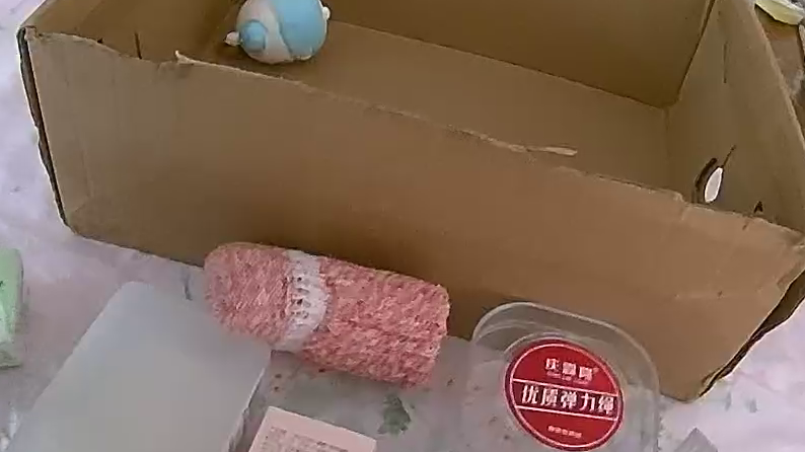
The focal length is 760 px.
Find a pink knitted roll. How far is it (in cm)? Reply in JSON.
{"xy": [335, 312], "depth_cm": 24.4}
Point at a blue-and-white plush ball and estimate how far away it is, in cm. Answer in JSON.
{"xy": [284, 15], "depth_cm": 37.1}
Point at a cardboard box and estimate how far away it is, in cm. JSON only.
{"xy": [521, 97], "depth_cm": 40.4}
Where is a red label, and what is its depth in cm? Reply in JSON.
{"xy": [566, 399], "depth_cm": 24.6}
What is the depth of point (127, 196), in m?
0.292
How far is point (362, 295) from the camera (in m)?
0.245
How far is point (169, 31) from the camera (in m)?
0.362
